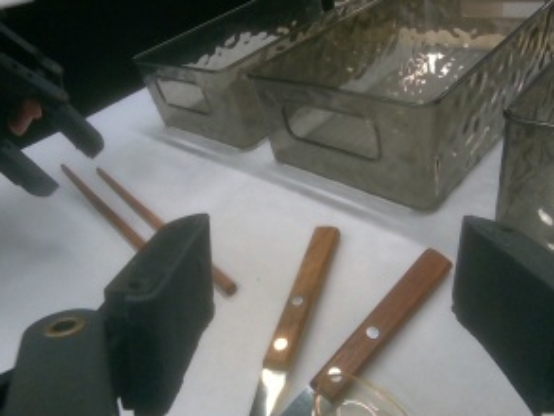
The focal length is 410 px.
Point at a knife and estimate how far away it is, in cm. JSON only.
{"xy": [362, 348], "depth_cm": 18.8}
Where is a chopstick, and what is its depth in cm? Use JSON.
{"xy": [222, 280], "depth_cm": 24.9}
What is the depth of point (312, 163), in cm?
31.2
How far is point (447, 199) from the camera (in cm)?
26.7
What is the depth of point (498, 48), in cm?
24.4
